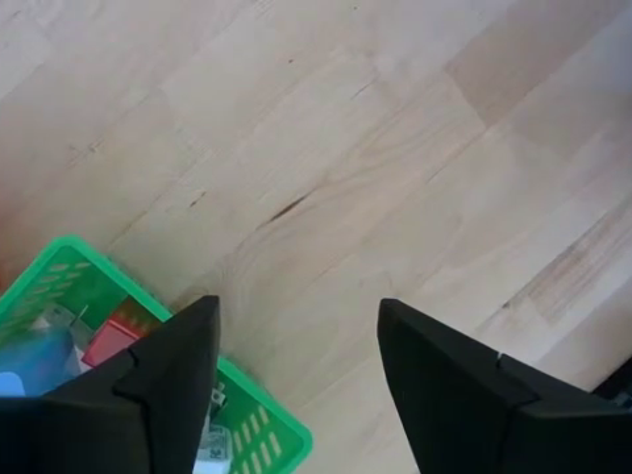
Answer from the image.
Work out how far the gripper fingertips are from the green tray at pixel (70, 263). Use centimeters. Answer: Estimated at 13.6 centimeters.
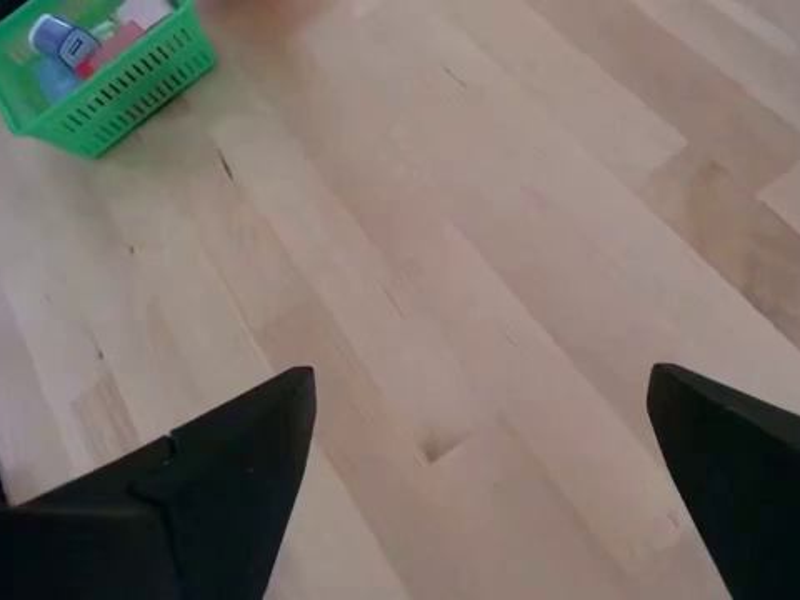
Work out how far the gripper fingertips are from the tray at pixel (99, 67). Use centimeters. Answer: Estimated at 40.7 centimeters.
